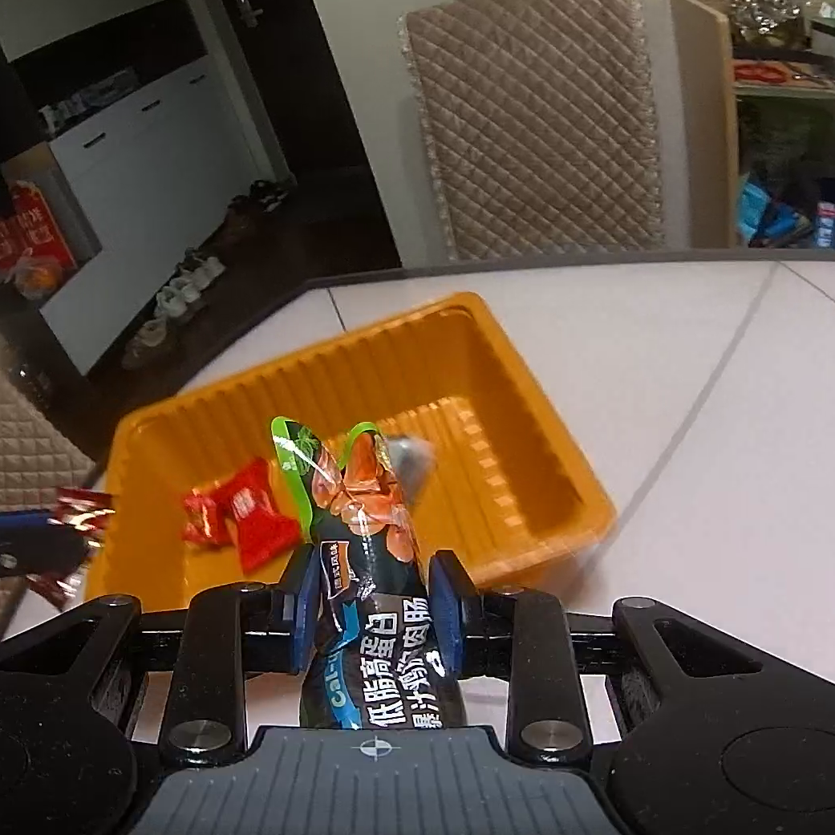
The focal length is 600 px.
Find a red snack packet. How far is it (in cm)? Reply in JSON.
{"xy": [245, 499], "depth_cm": 36.4}
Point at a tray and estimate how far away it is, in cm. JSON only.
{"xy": [512, 495], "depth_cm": 34.2}
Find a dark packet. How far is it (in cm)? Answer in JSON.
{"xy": [374, 672], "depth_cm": 11.0}
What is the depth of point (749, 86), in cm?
63.2
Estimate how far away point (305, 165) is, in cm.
304.1
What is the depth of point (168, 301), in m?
2.303
